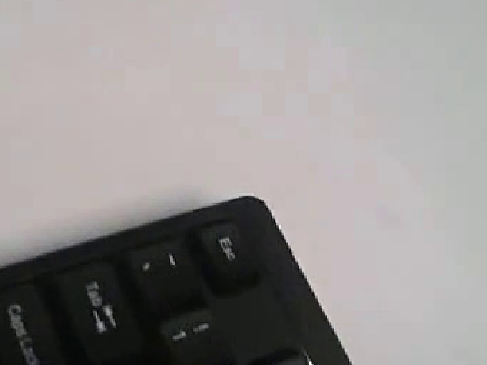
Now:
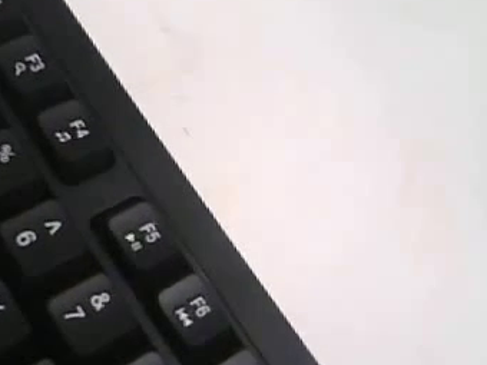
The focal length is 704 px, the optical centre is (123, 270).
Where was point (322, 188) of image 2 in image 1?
out of view
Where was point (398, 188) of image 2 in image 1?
out of view
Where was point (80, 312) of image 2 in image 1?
moved
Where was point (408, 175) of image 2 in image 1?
out of view
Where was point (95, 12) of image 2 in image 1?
out of view
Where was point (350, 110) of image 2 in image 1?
out of view
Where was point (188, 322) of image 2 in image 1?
moved
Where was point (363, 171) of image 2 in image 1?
out of view
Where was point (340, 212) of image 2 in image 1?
out of view
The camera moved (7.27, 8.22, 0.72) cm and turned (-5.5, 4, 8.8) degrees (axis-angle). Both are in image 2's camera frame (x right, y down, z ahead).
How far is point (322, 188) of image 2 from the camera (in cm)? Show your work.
Match in image 1: out of view, so can't triangulate
Estimated depth: about 19.6 cm
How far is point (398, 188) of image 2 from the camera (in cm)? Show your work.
Match in image 1: out of view, so can't triangulate
Estimated depth: about 20.3 cm
